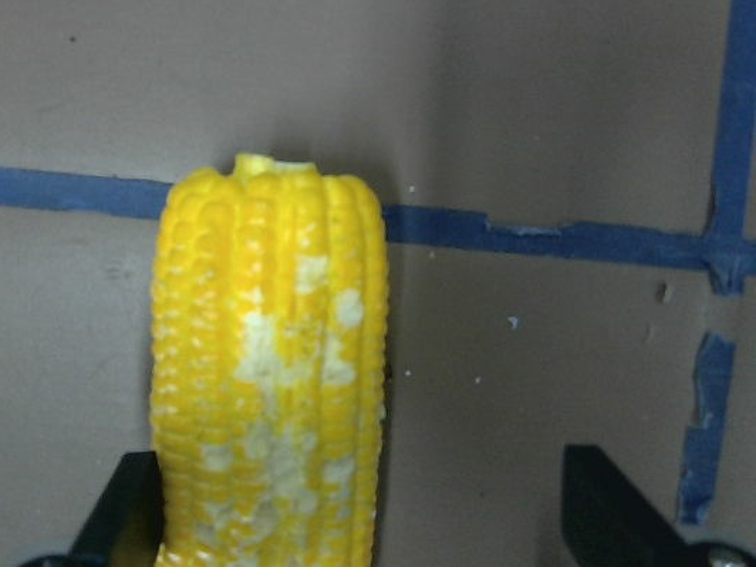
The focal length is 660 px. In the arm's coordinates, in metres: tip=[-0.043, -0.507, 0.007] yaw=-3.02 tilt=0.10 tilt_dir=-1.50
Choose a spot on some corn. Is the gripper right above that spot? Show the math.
Corn: pixel (270, 272)
Where the gripper would land: (356, 464)
Gap right in the picture ~ -0.018 m
Gap up in the picture ~ 0.050 m
Picture right, in the arm's axes = (cos(yaw), sin(yaw)) = (cos(-3.02), sin(-3.02)) = (-0.993, -0.121)
Picture up, in the arm's axes = (-sin(yaw), cos(yaw)) = (0.121, -0.993)
Move = gap right * picture right + gap up * picture up = -0.018 * (-0.993, -0.121) + 0.050 * (0.121, -0.993) = (0.024, -0.047) m
New position = tip + move = (-0.043, -0.507) + (0.024, -0.047) = (-0.019, -0.554) m
Distance to move = sqrt(0.024**2 + (-0.047)**2) = 0.053 m
Lined up (within 0.02 m)? 0.053 >= 0.02, so no
